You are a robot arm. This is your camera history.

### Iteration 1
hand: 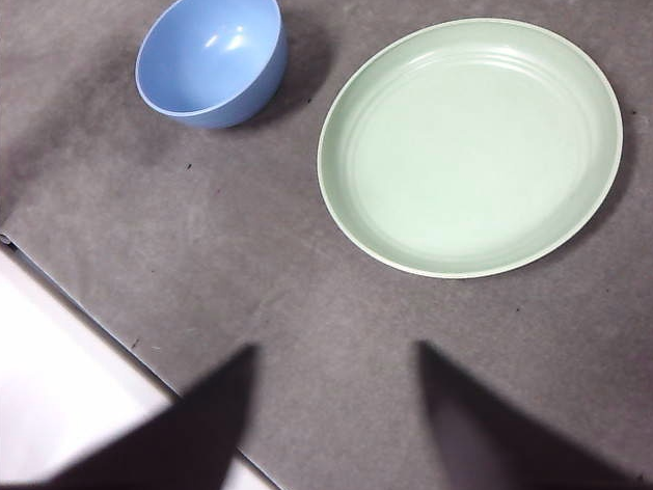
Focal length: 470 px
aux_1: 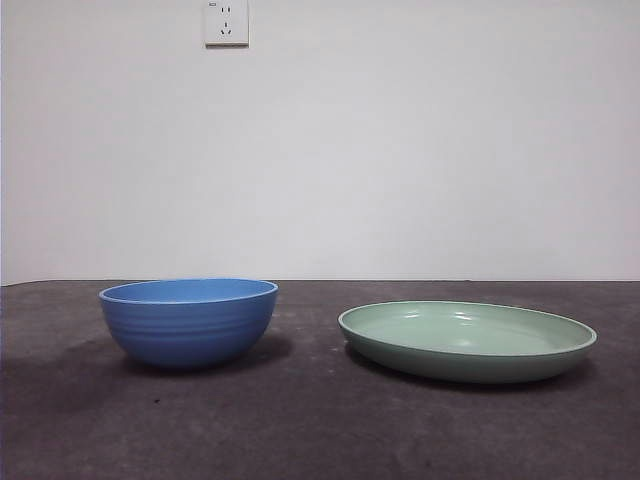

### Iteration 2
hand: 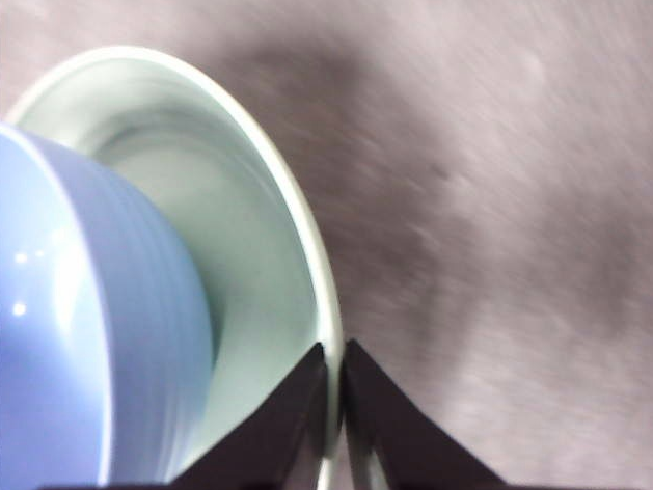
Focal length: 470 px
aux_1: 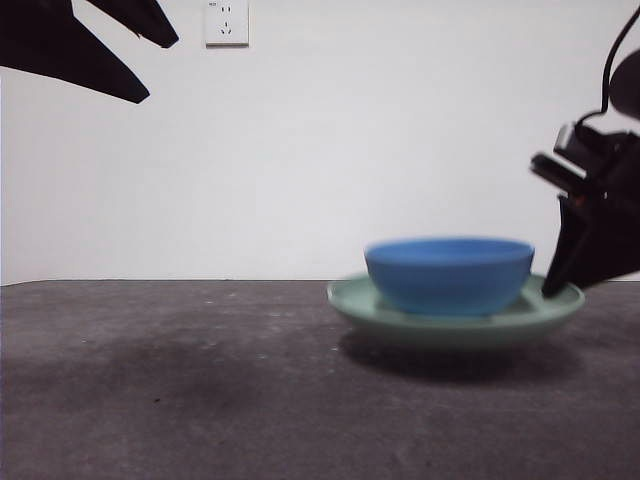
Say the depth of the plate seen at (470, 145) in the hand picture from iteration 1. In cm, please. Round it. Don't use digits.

Thirty-four centimetres

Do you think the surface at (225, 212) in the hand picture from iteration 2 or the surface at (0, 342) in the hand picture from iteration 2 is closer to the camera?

The surface at (225, 212) in the hand picture from iteration 2

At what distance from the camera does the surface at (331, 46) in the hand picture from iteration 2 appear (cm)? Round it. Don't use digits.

Nineteen centimetres

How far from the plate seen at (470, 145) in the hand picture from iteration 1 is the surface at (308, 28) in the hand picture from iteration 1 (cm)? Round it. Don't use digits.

Twenty centimetres

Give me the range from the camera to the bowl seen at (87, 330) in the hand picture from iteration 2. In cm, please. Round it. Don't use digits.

Eighteen centimetres

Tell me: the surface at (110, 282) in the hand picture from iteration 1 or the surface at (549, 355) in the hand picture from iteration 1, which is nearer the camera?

The surface at (549, 355) in the hand picture from iteration 1

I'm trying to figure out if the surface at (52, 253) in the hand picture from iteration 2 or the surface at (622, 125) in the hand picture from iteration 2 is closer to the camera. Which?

The surface at (622, 125) in the hand picture from iteration 2

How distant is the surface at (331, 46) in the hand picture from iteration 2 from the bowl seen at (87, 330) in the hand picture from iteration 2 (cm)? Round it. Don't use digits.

Fifteen centimetres

